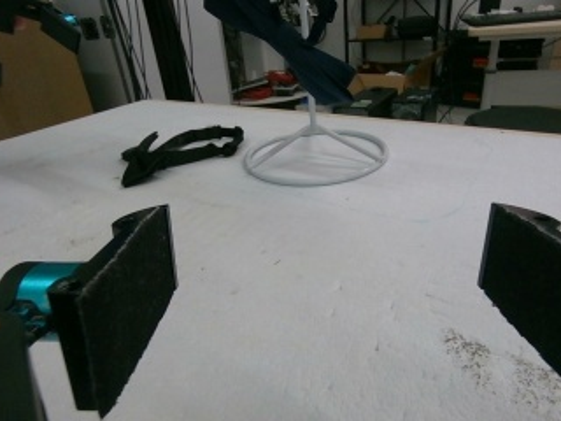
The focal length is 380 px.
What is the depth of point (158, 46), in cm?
143.1
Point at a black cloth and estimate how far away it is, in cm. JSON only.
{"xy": [325, 74], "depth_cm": 25.4}
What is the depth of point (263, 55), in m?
3.085
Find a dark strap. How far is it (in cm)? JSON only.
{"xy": [146, 162], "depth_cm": 35.6}
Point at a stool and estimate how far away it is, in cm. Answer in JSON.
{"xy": [532, 118], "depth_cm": 105.7}
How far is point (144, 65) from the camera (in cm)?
161.9
